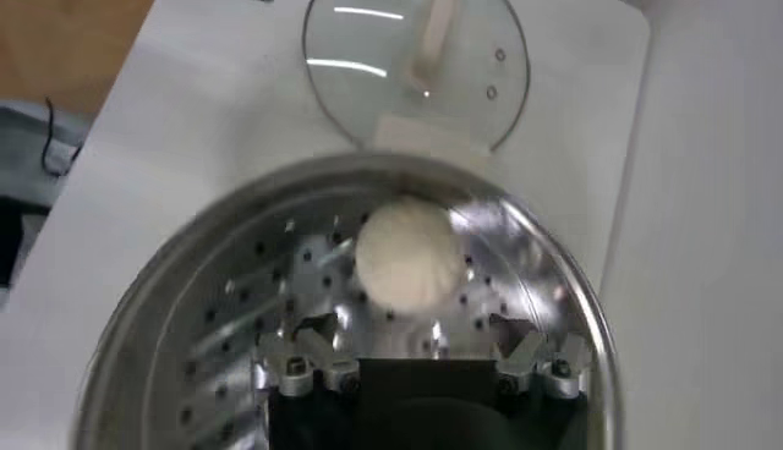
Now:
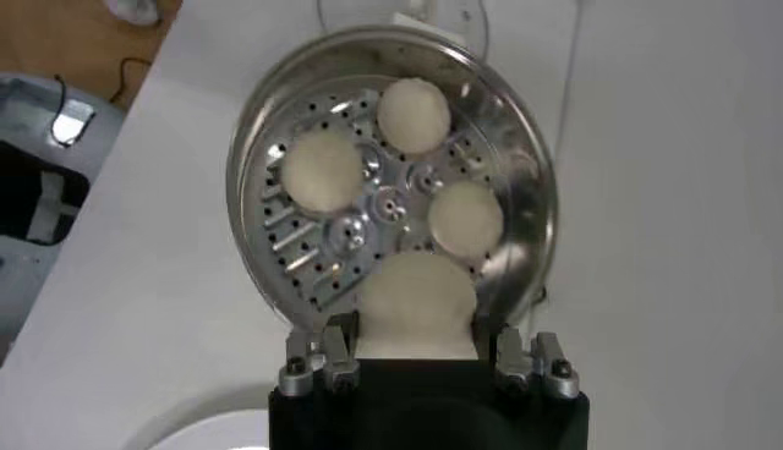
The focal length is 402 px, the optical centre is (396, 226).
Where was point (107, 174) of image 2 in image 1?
[27, 290]
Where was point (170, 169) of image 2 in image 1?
[110, 280]
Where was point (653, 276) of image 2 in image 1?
out of view
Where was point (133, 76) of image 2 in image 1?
hidden
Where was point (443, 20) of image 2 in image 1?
[473, 58]
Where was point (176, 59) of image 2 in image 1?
[122, 131]
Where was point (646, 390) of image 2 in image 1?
out of view
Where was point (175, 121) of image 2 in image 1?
[118, 215]
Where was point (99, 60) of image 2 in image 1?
[105, 72]
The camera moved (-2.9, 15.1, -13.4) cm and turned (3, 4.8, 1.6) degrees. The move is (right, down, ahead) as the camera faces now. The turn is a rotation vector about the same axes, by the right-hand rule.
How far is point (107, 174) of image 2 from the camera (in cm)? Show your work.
Match in image 1: (27, 290)
Lens distortion: small
Without the rotation = (27, 290) rotated by (-3, -4.8, -1.6) degrees = (-43, 330)
Parallax in y = 330 - 174 = 156 px
Pixels from centre = 330 - 226 = 104 px
Depth = (focal length * move down - pixels from centre * move ahead) / parallax = (402 * 15.1 - 104 * (-13.4)) / 156 = (6070.2 - (-1393.6)) / 156 = 7463.8 / 156 = 47.8 cm
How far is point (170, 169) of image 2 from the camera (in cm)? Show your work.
Match in image 1: (110, 280)
Lens distortion: small
Without the rotation = (110, 280) rotated by (-3, -4.8, -1.6) degrees = (55, 315)
Parallax in y = 315 - 169 = 146 px
Pixels from centre = 315 - 226 = 89 px
Depth = (focal length * move down - pixels from centre * move ahead) / parallax = (402 * 15.1 - 89 * (-13.4)) / 146 = (6070.2 - (-1192.6)) / 146 = 7262.8 / 146 = 49.7 cm
